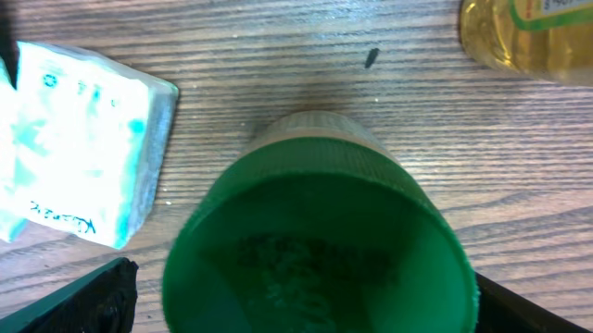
Q: Would you say the spot at (467, 142) lies more than 30 cm from where the camera is? (Y/N)
A: N.
Q: Less than 10 cm between the lens and the spot at (157, 309)? (Y/N)
A: N.
Q: please estimate depth for the spot at (156, 119)
A: 12.1 cm.
Q: Which is nearest the camera out of the spot at (203, 135) and the spot at (86, 141)?
A: The spot at (86, 141).
